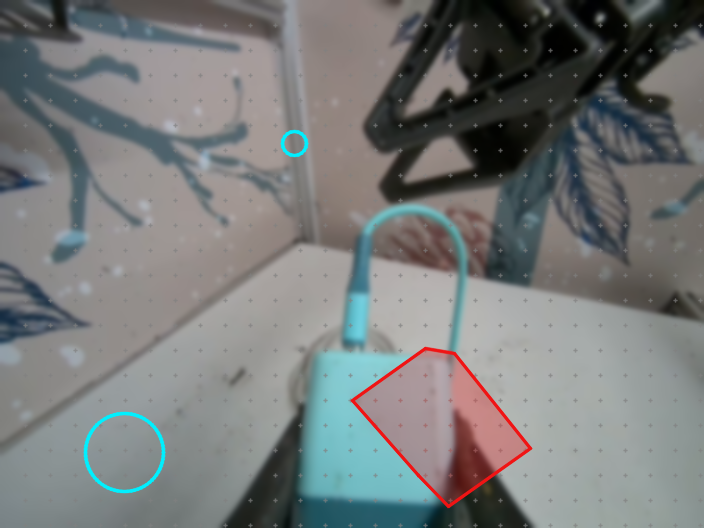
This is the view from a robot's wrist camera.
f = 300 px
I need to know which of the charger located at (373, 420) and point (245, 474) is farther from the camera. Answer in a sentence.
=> Ranking the charger located at (373, 420) and point (245, 474) by depth, the farther comes out as point (245, 474).
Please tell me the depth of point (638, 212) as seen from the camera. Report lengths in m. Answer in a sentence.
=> Point (638, 212) appears at a camera distance of 0.437 metres.
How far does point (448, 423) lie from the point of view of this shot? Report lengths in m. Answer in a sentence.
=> The picture puts point (448, 423) at a depth of 0.076 metres.
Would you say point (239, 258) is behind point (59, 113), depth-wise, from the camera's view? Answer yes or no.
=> Yes
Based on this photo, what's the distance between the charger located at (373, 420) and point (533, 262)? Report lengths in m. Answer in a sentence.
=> The distance of the charger located at (373, 420) from point (533, 262) is about 0.582 metres.
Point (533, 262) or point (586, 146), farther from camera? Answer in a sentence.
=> Of point (533, 262) and point (586, 146), the one farther from the camera is point (533, 262).
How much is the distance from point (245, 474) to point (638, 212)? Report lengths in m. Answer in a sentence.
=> Point (638, 212) lies at a distance from point (245, 474) of about 0.626 metres.
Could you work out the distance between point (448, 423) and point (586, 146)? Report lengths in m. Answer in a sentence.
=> distance from point (448, 423) to point (586, 146) is roughly 0.535 metres
